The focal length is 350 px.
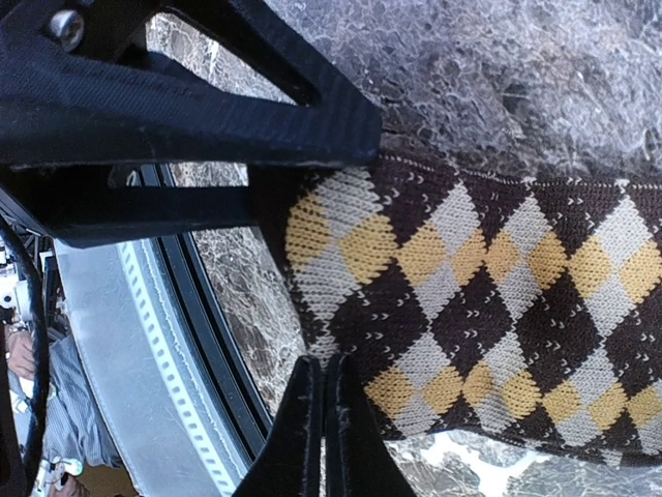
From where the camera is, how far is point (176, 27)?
203mm

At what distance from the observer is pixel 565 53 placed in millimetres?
78

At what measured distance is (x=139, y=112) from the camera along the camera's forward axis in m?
0.05

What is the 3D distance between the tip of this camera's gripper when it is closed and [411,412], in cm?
3.1

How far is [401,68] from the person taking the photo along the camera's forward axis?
0.371 feet

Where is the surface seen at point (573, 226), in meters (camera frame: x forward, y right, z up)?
(0.076, 0.066, 0.006)

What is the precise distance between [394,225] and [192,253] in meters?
0.17

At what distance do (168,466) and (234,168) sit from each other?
34.3cm

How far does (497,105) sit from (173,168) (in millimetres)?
195

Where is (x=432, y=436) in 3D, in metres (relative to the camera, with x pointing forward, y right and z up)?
(0.124, 0.045, -0.075)

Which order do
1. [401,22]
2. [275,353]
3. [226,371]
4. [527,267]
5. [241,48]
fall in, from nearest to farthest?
[241,48]
[527,267]
[401,22]
[275,353]
[226,371]

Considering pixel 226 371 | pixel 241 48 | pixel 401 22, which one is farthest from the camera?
pixel 226 371

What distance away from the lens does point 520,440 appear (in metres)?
0.09

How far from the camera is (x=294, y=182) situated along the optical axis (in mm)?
78

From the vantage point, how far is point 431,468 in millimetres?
126

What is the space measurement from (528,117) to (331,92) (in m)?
0.07

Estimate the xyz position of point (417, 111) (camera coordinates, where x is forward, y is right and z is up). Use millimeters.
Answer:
(113, 33, 48)

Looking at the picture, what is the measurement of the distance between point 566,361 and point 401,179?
6.8cm

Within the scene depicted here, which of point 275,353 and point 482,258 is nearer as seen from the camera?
point 482,258

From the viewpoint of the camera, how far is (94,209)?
7.8 cm

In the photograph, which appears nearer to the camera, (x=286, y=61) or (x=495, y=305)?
(x=286, y=61)

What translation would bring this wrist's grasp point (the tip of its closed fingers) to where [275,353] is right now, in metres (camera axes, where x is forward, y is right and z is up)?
(0.095, -0.024, -0.023)

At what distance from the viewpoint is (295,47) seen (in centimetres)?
6.6

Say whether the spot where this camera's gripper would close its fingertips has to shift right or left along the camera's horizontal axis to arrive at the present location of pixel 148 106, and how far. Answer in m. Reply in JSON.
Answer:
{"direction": "left", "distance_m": 0.028}

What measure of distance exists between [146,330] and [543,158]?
0.995 ft

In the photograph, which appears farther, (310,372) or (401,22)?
(401,22)

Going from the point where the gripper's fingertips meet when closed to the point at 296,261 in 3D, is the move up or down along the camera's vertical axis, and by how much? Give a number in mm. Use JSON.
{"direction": "up", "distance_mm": 27}
